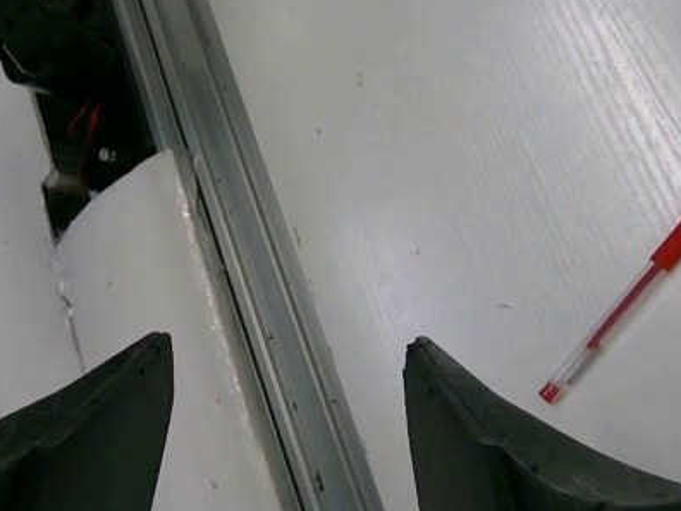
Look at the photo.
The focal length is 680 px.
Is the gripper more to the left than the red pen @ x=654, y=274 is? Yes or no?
yes

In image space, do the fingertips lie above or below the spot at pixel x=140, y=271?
below

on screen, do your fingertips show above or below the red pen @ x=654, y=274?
below

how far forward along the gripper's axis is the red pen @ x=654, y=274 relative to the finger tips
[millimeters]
118 mm

